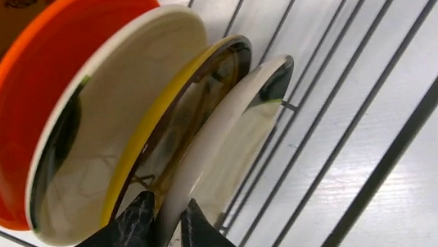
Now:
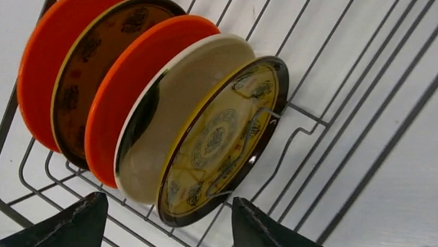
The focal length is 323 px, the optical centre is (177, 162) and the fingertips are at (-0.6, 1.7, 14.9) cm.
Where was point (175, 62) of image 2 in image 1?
[98, 63]
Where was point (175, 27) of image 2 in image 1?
[90, 0]
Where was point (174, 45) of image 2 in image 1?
[93, 28]
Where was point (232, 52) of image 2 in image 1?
[177, 28]
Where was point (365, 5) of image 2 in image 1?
out of view
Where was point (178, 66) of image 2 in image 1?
[103, 66]
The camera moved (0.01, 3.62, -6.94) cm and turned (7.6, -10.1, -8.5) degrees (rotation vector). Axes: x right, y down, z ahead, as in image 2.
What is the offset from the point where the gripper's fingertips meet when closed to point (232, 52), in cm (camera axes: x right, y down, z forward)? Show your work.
Same point in image 1: (177, 28)
Lens distortion: small
With the camera's turn undone = (177, 28) rotated by (-7.6, 10.1, 8.5) degrees = (250, 79)
Shift in y = 79 - 52 = 27 px
Pixels from centre = 79 - 162 = -83 px
Depth = (focal length * move down - pixels from centre * move ahead) / shift = (323 * 3.62 - (-83) * (-6.94)) / 27 = (1169.26 - 576.02) / 27 = 593.24 / 27 = 22.0 cm
Right of the camera = (x - centre x) * depth / focal length = (232 - 177) * 22.0 / 323 = 3.7 cm
Down from the camera = (y - centre y) * depth / focal length = (52 - 162) * 22.0 / 323 = -7.5 cm
Offset = (right, down, depth) - fingertips = (3.7, -7.5, 22.0) - (-0.6, 1.7, 14.9) = (4.3, -9.2, 7.1) cm
If I closed now, would that point be between the fingertips? no
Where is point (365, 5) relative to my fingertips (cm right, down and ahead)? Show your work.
Same point in image 1: out of view, so can't triangulate
Estimated depth: about 27.4 cm
Right of the camera: about 16.2 cm
Down from the camera: about -13.4 cm
Offset = (right, down, depth) - fingertips = (16.2, -13.4, 27.4) - (-0.6, 1.7, 14.9) = (16.8, -15.1, 12.5) cm
If I closed now, would that point be between the fingertips? no
